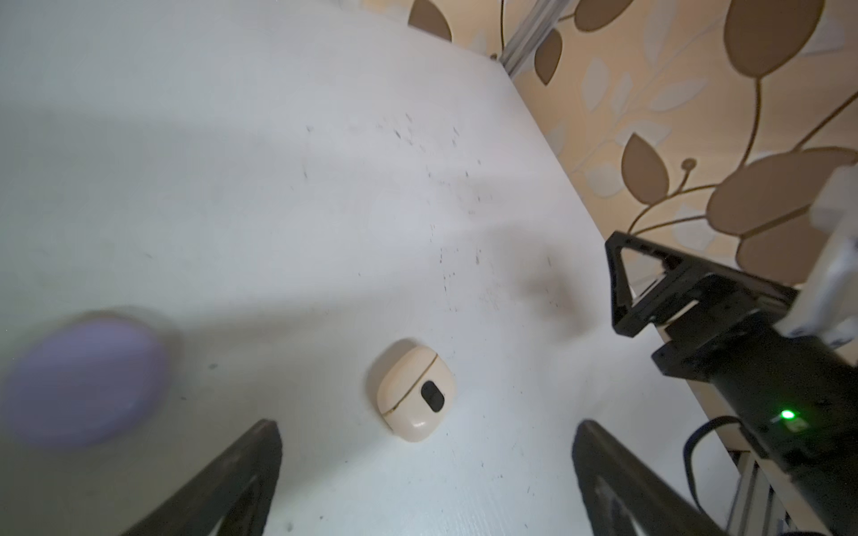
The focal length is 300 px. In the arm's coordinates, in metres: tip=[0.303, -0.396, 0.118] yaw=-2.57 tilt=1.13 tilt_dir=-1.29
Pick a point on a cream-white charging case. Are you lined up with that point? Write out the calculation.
Cream-white charging case: pixel (418, 386)
Where the gripper would land if lowered vertically: (327, 459)
Gap right in the picture ≈ 0.045 m
Gap up in the picture ≈ 0.039 m
Picture right, in the arm's axes = (cos(yaw), sin(yaw)) = (cos(-2.57), sin(-2.57)) = (-0.841, -0.541)
Picture up, in the arm's axes = (-sin(yaw), cos(yaw)) = (0.541, -0.841)
Move = gap right × picture right + gap up × picture up = 0.045 × (-0.841, -0.541) + 0.039 × (0.541, -0.841) = (-0.017, -0.057) m
Target = tip + move = (0.303, -0.396) + (-0.017, -0.057) = (0.286, -0.453) m
Distance to move = √((-0.017)² + (-0.057)²) = 0.059 m
Lined up (within 0.02 m)? 0.059 ≥ 0.02, so no
